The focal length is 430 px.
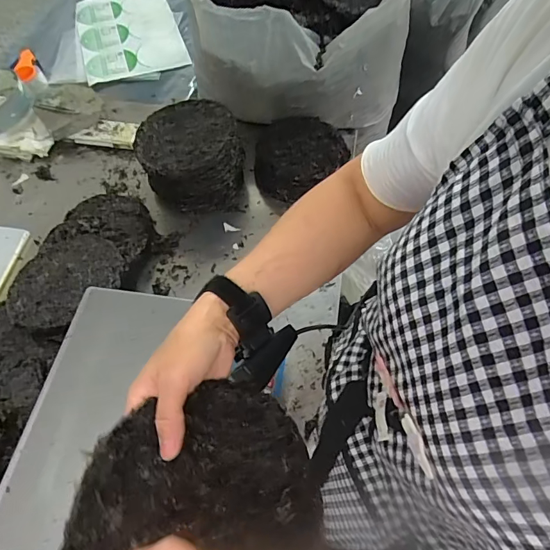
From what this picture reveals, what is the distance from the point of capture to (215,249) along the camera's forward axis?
92.1 centimetres

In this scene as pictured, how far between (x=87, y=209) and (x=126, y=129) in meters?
0.29

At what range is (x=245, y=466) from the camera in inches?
13.66

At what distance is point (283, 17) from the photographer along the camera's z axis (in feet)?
2.86

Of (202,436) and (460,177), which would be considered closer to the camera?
(460,177)

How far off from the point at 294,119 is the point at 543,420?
973 millimetres

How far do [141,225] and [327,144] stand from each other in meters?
0.45

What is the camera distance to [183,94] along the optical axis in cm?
141.7

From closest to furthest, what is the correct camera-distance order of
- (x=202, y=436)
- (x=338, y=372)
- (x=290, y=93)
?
(x=202, y=436) → (x=338, y=372) → (x=290, y=93)

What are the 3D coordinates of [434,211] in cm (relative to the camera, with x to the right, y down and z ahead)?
(10.4, -4.1, 28.1)

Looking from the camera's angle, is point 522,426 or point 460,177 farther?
point 460,177

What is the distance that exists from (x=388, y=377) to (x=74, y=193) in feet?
3.13

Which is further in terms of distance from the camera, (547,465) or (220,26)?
(220,26)

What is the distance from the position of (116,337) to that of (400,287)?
447mm

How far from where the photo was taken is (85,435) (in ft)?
1.79

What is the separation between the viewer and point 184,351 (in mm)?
325

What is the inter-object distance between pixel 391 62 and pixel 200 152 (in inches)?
21.34

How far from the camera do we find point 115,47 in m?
1.57

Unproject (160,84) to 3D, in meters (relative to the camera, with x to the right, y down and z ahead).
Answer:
(-0.378, -0.627, 1.422)

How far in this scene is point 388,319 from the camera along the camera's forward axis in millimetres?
310

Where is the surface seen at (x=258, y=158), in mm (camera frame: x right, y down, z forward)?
(-38, -262, 970)

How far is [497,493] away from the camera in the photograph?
8.50 inches

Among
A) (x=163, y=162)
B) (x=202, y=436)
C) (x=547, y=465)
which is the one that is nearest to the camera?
(x=547, y=465)
